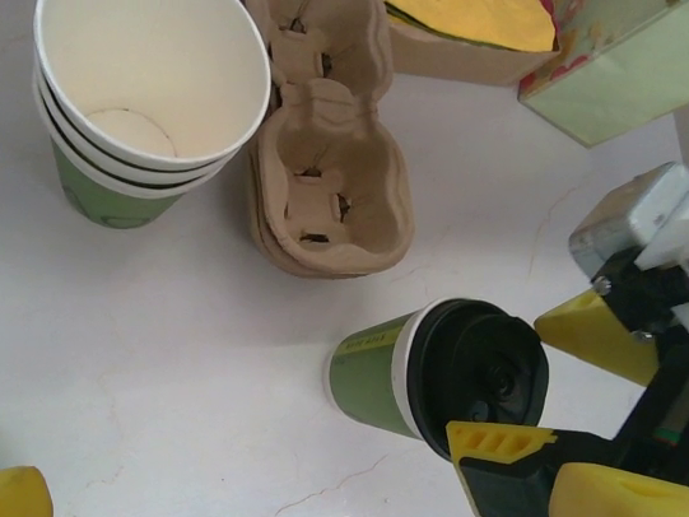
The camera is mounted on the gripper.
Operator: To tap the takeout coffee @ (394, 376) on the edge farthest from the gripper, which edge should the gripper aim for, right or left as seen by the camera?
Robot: right
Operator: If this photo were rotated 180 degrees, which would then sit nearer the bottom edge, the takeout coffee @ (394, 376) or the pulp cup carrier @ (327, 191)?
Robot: the pulp cup carrier
